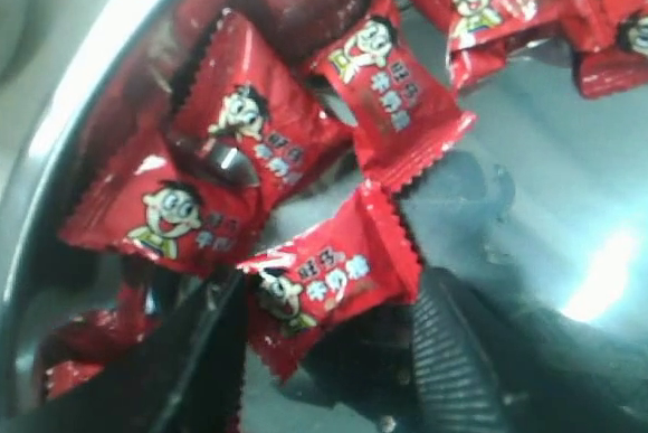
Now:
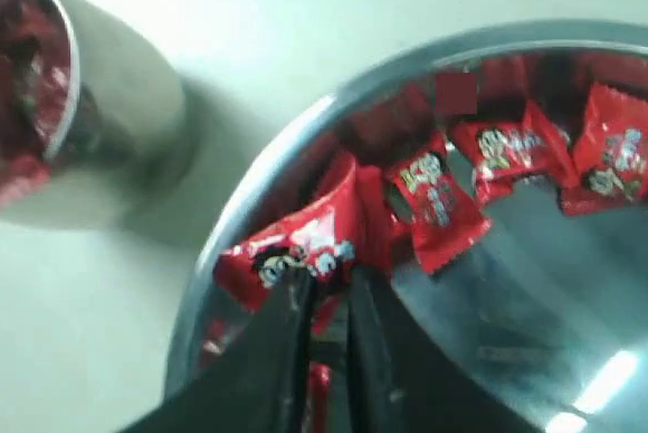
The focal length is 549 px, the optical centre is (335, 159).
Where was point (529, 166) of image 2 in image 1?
[531, 19]
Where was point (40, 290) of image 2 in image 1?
out of view
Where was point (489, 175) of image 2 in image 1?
[470, 41]
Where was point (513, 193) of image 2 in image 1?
[506, 68]
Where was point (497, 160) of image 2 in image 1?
[482, 16]
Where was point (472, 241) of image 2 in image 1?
[445, 147]
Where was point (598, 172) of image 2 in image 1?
[644, 20]
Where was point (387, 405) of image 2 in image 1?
on the gripper
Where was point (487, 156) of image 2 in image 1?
[465, 11]
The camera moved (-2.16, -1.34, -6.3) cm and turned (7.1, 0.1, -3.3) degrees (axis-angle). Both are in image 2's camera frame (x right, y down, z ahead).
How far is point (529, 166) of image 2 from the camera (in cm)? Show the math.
Match in image 1: (531, 19)
Lens distortion: small
With the camera's turn undone = (531, 19) rotated by (-7.1, -0.1, 3.3) degrees = (531, 101)
Parallax in y = 101 - 166 = -65 px
Pixels from centre = 101 - 159 = -58 px
Depth = (focal length * move down - pixels from centre * move ahead) / parallax = (549 * (-1.34) - (-58) * (-6.3)) / (-65) = (-735.66 - 365.4) / (-65) = -1101.06 / (-65) = 16.9 cm
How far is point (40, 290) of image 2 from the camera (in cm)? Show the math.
Match in image 1: out of view, so can't triangulate
Depth ~ 22.7 cm
